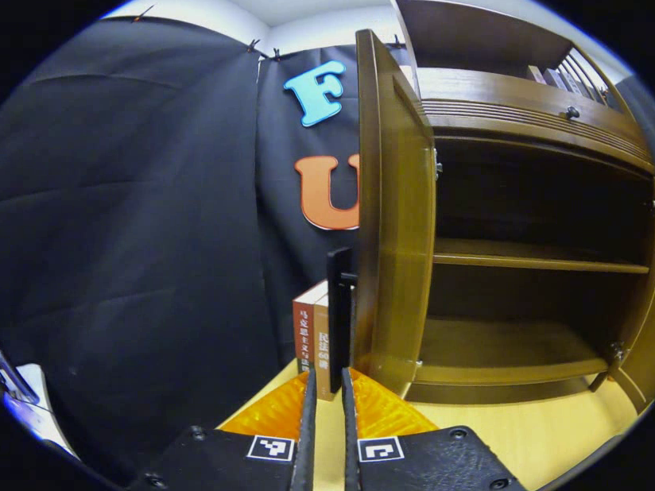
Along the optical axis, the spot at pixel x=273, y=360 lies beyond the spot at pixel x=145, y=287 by 35.4 cm.
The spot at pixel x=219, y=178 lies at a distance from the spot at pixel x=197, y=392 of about 73.4 cm.
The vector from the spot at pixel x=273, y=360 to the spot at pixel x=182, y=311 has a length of 43.9 cm.
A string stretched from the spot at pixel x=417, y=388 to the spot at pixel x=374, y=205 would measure 43.0 cm.
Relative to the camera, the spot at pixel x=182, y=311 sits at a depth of 57.9 cm.
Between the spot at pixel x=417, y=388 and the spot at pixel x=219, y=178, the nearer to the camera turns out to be the spot at pixel x=417, y=388.
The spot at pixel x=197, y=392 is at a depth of 57.7 cm.
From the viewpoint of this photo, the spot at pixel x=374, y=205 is 13.9 cm away.
